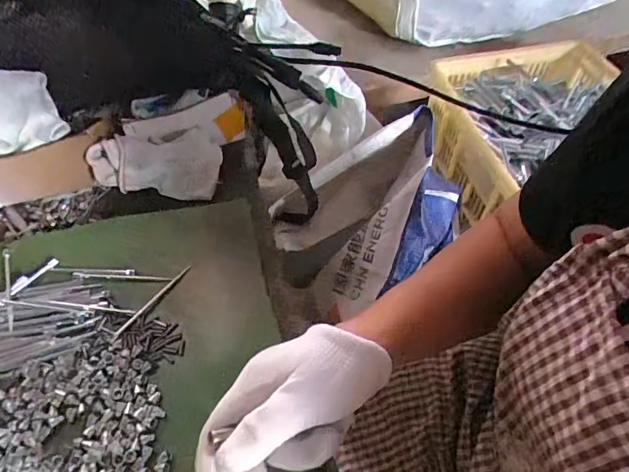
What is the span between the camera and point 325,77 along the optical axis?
61.7 cm

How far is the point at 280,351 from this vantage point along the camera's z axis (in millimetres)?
275

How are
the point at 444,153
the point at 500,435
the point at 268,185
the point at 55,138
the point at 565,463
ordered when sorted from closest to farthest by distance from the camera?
the point at 565,463 → the point at 500,435 → the point at 55,138 → the point at 268,185 → the point at 444,153

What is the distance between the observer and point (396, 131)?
58.4cm

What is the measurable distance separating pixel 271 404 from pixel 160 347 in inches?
5.86

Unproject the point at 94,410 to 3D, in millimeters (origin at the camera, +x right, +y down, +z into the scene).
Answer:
(-162, 129, 318)

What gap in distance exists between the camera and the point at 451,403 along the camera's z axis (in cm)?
41.5

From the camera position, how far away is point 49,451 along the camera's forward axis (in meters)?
0.302

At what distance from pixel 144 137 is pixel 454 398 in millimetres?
400

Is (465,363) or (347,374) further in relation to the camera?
(465,363)

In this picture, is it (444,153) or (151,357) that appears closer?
(151,357)

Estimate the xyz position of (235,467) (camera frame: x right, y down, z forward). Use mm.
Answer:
(-41, 121, 226)

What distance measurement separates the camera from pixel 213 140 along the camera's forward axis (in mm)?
466

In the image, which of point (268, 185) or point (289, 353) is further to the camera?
point (268, 185)

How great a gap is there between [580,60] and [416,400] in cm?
75.2

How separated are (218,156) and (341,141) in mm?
306

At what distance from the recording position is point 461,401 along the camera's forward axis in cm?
41.2

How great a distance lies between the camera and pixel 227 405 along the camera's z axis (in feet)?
0.815

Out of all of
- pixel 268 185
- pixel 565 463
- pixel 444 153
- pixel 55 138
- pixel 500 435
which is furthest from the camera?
pixel 444 153

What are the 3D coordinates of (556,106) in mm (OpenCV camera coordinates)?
(409, -220, 731)

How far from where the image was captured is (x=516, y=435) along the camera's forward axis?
0.918ft

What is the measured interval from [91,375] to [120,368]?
0.87 inches

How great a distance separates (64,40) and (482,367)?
0.515 m
